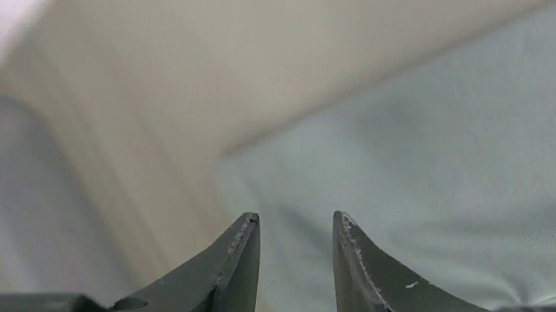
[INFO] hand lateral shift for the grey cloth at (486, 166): Right: 90 millimeters
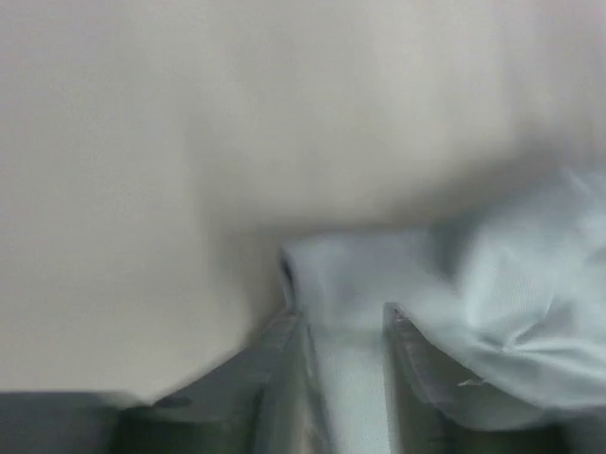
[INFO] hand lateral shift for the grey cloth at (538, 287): Right: 99 millimeters
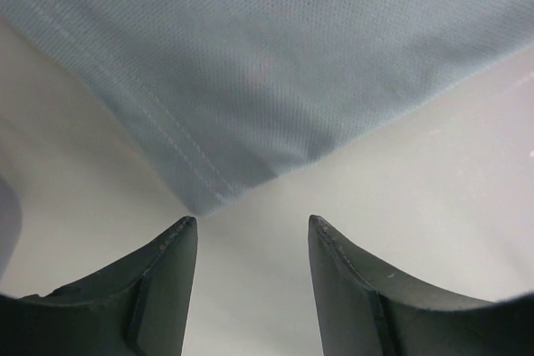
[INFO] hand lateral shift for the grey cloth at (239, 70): Left: 5 millimeters
